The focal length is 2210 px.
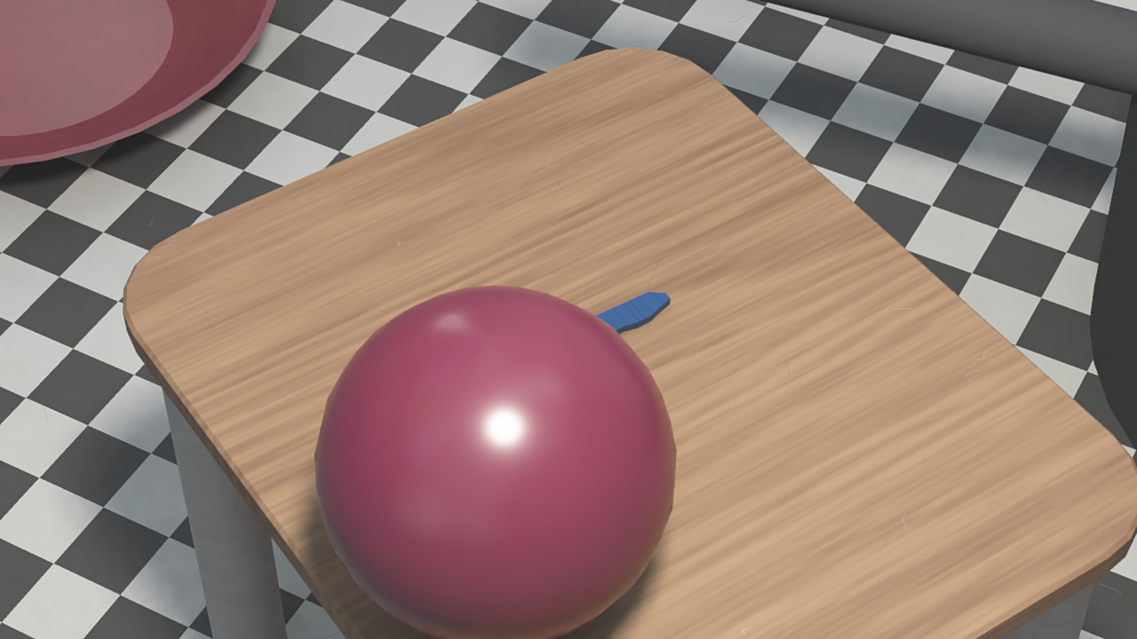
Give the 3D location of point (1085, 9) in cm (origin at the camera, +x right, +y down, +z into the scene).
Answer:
(13.8, -8.3, 58.8)

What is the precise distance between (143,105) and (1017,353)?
356 mm

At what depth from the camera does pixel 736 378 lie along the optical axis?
469mm

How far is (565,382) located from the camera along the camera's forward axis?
38.3 cm

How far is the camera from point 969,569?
434 mm

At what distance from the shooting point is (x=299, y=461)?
1.488 ft

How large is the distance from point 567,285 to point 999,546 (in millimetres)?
113

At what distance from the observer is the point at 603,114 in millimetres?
528

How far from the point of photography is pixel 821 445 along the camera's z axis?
0.456 meters

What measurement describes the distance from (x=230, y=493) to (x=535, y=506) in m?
0.166

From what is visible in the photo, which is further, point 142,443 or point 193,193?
point 193,193

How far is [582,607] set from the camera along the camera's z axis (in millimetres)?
392

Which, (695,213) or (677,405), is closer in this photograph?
(677,405)

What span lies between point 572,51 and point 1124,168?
0.216 meters

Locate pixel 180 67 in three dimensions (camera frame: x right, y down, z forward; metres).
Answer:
(-0.130, -0.085, 0.744)

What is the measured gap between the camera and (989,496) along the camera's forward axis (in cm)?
44.6

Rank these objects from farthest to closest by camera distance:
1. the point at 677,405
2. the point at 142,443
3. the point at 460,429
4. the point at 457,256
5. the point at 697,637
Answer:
the point at 142,443 → the point at 457,256 → the point at 677,405 → the point at 697,637 → the point at 460,429

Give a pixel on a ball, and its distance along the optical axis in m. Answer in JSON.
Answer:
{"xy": [495, 465], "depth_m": 0.375}
